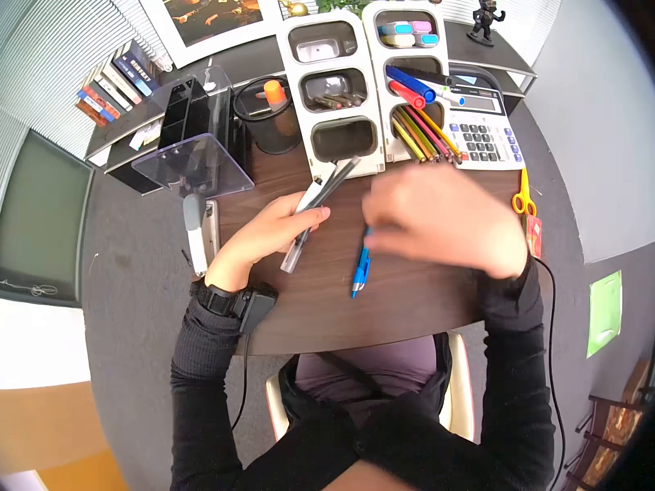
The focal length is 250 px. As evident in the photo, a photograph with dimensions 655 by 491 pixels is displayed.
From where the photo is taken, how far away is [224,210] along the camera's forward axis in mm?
365

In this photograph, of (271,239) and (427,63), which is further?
(427,63)

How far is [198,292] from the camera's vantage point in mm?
261

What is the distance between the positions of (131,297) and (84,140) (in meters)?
1.29

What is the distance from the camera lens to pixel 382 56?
0.768 feet

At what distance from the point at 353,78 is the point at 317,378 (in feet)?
1.76

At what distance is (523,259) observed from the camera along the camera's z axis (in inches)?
6.06

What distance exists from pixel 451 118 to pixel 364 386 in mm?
487

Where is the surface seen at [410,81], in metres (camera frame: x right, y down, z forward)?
(0.111, -0.203, 0.255)

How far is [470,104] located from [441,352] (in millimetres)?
564

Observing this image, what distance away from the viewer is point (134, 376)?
3.317 ft

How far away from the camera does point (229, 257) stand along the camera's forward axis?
0.26 meters

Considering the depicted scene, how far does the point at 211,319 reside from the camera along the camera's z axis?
259mm

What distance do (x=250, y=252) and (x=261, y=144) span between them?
206 millimetres

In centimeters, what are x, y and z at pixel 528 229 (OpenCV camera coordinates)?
(32.5, -2.2, 30.6)

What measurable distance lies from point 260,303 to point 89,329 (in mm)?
1841

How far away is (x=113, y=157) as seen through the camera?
885mm

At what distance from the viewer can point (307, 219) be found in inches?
10.57

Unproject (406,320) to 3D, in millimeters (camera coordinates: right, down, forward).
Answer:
(109, 100, 319)
